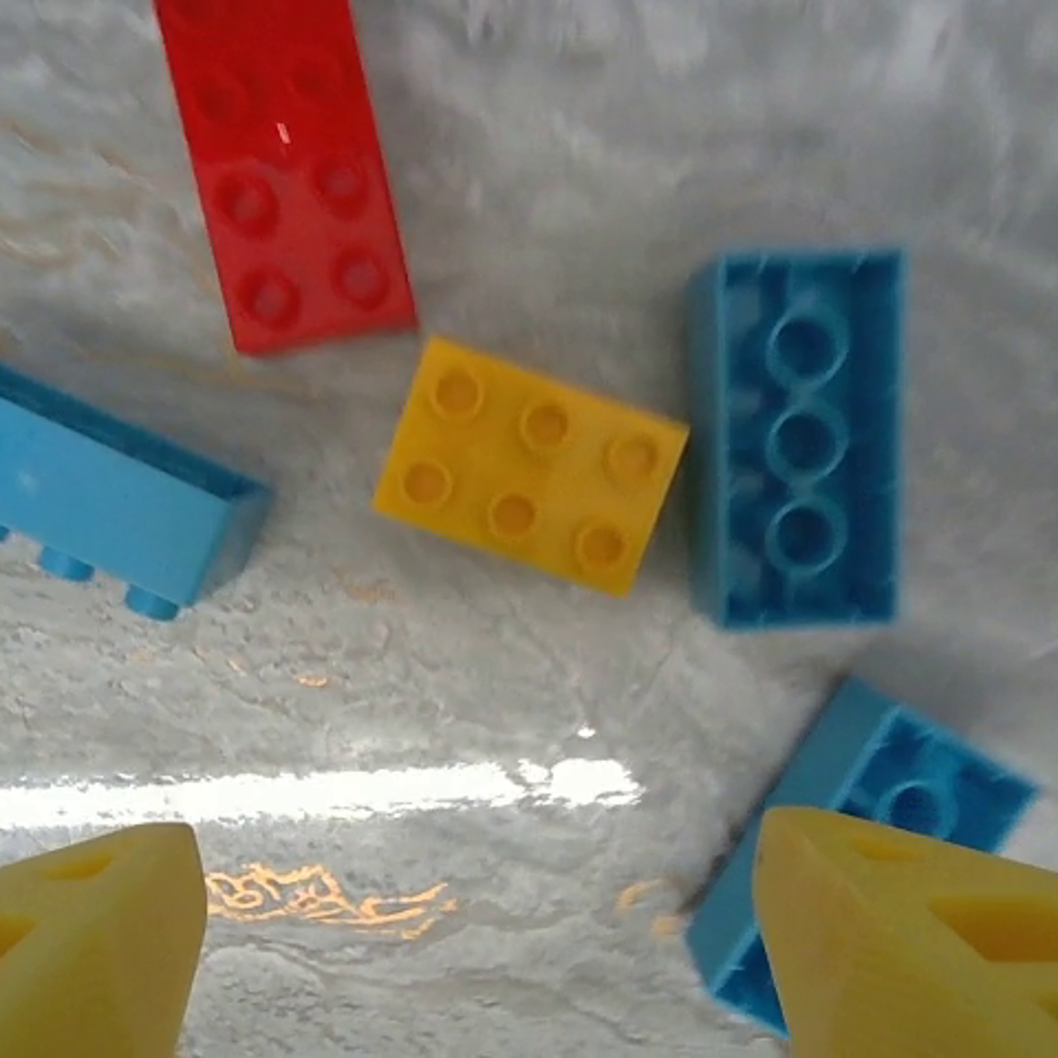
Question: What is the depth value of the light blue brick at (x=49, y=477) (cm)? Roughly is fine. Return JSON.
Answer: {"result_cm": 14}

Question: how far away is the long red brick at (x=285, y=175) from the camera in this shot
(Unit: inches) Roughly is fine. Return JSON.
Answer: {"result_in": 6}

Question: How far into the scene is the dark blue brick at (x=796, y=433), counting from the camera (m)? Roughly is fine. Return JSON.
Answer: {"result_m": 0.15}

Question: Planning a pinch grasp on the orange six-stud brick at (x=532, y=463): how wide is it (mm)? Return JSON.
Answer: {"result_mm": 31}

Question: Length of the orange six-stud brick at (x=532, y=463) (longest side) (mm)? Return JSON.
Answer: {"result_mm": 47}

